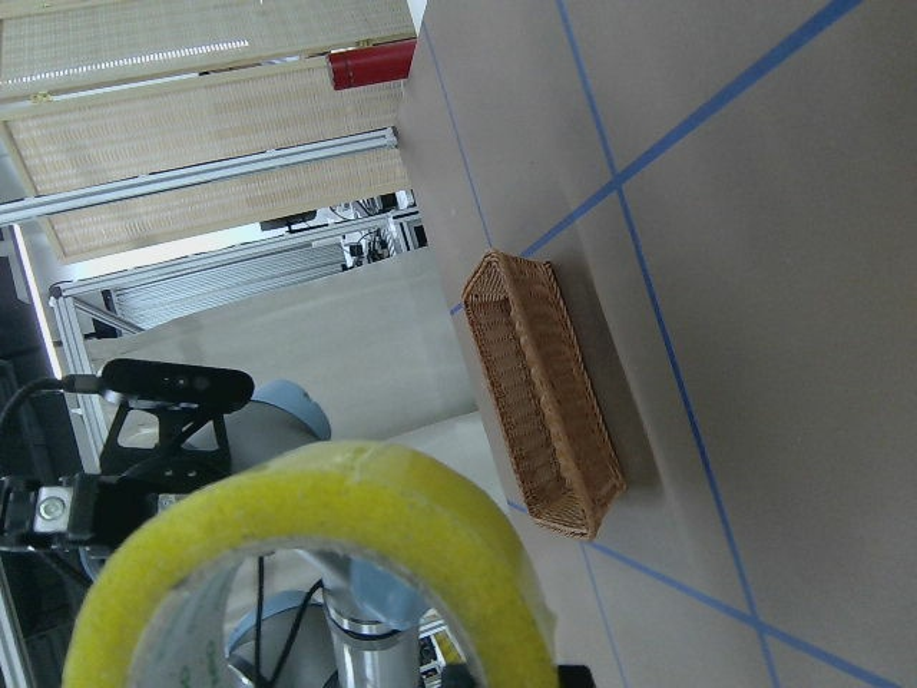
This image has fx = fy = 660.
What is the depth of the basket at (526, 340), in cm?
70.8
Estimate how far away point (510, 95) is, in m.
0.738
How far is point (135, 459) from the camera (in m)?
0.394
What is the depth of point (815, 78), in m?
0.349
